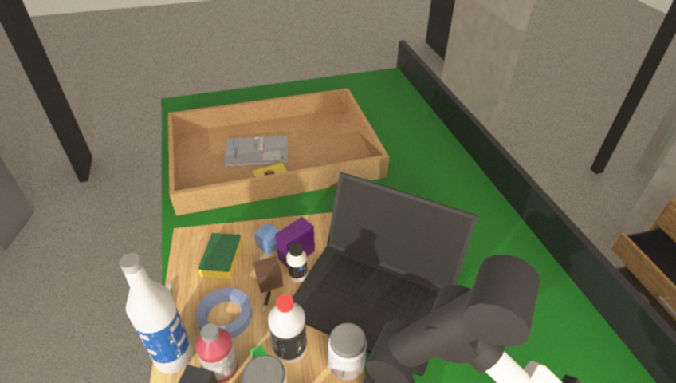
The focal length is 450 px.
From point <276, 206> to the cube at pixel <268, 274> it is 0.28 metres.
The camera is separated from the cube at pixel <268, 274> by 1.00 metres.
Between point <269, 92> and the bottle at pixel <296, 262>, the one lying at greater depth is point <269, 92>.
Point <222, 129> has a depth from the camera of 1.50 metres.
The z-distance from the camera to the block at pixel <266, 238> is 1.09 metres.
Seen from the camera, the sponge at pixel <220, 255> lies at a depth of 1.07 metres.
